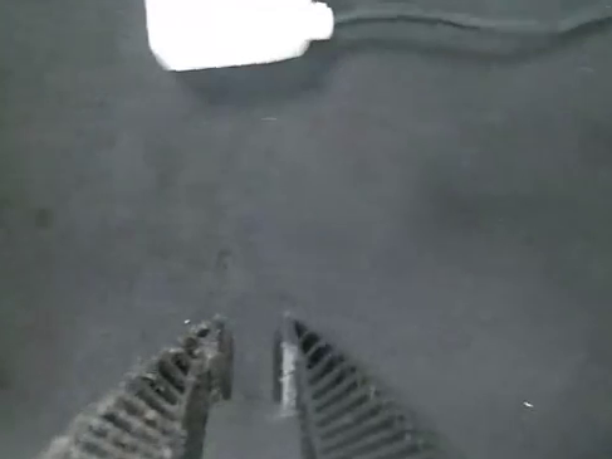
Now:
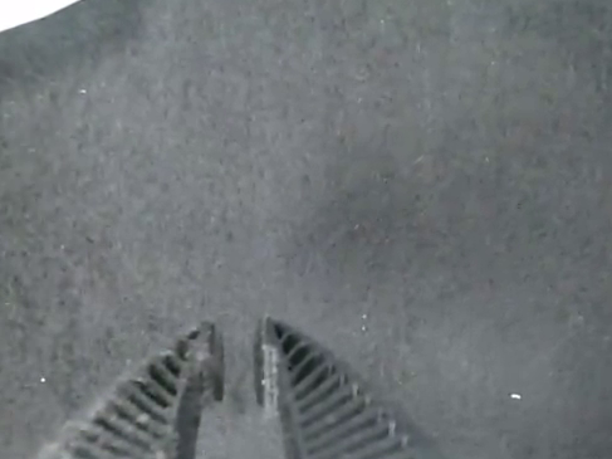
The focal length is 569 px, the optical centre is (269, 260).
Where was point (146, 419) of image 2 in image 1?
on the gripper
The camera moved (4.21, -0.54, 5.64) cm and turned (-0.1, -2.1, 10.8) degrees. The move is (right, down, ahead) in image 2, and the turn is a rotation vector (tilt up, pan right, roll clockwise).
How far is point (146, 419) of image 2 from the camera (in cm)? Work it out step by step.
Match in image 1: it moves with the camera, so can't triangulate
Depth ≈ 9.7 cm
